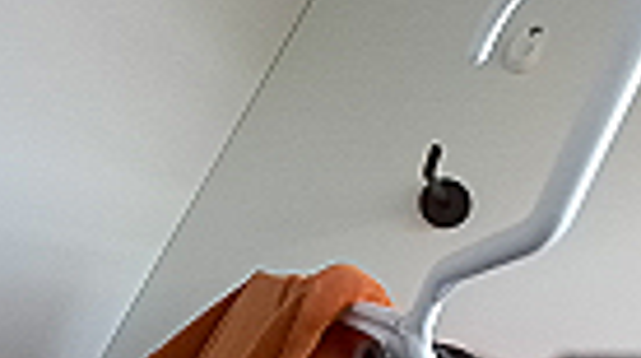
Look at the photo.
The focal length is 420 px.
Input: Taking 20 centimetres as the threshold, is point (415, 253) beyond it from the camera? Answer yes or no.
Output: yes
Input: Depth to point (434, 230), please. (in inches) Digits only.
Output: 14.5
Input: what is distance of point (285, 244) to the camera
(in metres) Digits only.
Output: 0.419
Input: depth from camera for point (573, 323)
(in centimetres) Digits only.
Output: 31.9
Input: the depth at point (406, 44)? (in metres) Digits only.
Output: 0.439
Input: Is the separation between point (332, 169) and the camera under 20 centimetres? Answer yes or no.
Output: no
